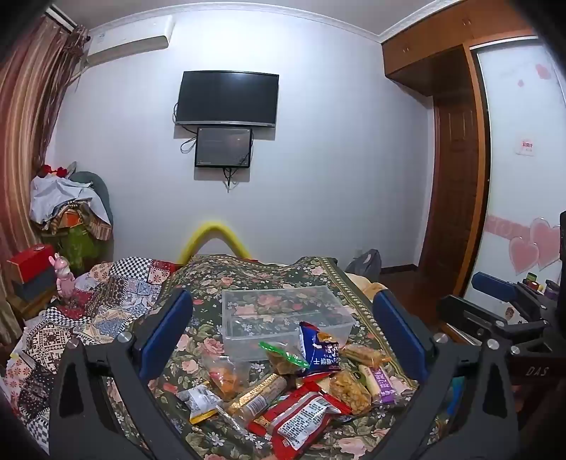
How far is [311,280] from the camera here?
0.74 metres

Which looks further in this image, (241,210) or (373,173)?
(373,173)

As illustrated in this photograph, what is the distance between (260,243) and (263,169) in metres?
0.57

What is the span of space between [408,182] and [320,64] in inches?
55.15

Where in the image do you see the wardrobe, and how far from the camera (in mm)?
(456, 159), 1535 mm

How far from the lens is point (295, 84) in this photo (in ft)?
4.71

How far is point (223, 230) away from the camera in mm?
1588

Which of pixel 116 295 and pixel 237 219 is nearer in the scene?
pixel 116 295

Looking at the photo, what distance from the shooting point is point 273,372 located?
0.984 ft

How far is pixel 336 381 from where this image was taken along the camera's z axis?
24.7cm

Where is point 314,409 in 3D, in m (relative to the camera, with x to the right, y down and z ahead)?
(0.038, 0.221, 0.195)

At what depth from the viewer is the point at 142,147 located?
129.5 cm

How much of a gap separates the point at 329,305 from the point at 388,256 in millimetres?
1873

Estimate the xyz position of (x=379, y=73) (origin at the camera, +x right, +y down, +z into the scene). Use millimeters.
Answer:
(925, -1500, 1547)

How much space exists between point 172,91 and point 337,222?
5.673 feet

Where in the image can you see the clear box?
[286, 318]

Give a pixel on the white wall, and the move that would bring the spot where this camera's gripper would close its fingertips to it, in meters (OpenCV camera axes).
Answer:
(318, 177), offset (0.276, -0.441, 1.548)

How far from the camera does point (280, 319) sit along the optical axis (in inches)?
19.25

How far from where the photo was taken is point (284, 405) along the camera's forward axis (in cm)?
21.6

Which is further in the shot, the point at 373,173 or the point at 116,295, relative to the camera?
the point at 373,173
